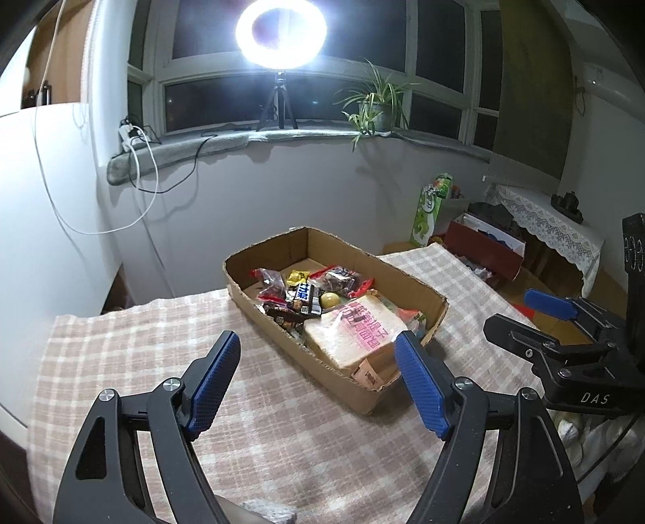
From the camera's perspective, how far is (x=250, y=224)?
0.73 meters

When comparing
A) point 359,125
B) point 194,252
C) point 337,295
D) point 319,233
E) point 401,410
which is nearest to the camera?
point 401,410

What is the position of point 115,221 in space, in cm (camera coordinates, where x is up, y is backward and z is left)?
(13.9, -54.4, 60.1)

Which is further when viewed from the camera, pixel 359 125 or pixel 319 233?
pixel 359 125

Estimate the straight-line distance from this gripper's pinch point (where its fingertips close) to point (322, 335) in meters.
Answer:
0.13

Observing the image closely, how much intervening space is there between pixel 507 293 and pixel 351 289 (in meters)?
0.81

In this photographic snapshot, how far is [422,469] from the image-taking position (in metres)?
0.16

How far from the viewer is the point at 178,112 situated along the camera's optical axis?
100.1 centimetres

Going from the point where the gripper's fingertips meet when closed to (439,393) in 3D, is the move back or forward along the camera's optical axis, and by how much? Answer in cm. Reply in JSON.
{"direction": "back", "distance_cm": 6.1}

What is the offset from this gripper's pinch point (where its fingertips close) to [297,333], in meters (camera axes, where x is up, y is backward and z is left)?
(-0.039, -0.142, 0.023)

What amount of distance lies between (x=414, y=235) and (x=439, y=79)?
56.47 inches

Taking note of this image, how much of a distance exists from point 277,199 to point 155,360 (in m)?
0.58

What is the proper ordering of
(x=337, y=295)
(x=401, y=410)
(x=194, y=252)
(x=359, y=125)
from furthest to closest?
(x=194, y=252)
(x=359, y=125)
(x=337, y=295)
(x=401, y=410)

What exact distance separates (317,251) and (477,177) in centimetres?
102.6

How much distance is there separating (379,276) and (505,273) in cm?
66.0

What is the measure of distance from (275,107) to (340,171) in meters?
0.30

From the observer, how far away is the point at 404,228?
3.190 ft

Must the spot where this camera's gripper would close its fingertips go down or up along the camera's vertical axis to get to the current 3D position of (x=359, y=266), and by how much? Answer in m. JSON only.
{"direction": "up", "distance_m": 0.037}

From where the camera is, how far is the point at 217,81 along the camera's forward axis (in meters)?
0.98

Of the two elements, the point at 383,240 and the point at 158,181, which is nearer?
the point at 158,181

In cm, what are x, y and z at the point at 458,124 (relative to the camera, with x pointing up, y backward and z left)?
(123.2, -161.4, -120.2)

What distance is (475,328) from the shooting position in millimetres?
307

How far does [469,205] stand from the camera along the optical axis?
3.047 ft

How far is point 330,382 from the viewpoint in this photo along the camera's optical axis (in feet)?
0.71

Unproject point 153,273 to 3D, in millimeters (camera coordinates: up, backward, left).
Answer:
(-16, -684, 536)

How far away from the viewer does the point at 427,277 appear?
41.0 cm
